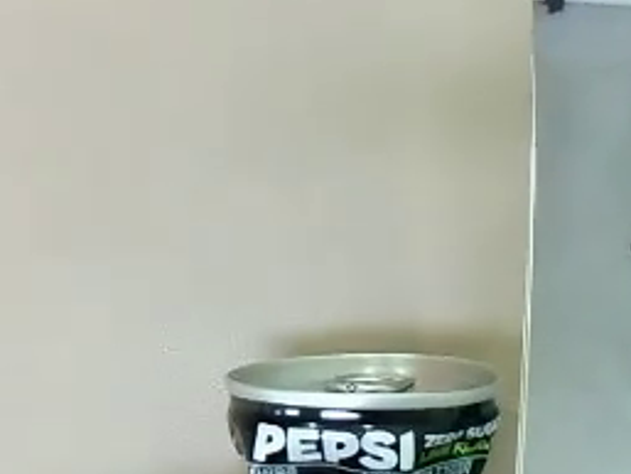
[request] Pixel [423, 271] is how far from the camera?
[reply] ~19.1cm
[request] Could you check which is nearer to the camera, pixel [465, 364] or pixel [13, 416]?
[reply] pixel [465, 364]
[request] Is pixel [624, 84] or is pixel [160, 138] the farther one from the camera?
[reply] pixel [624, 84]
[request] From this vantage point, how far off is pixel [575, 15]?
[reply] ~107.0cm
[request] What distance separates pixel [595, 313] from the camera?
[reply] ~105.9cm
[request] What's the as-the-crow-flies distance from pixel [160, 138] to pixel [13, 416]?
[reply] ~7.4cm
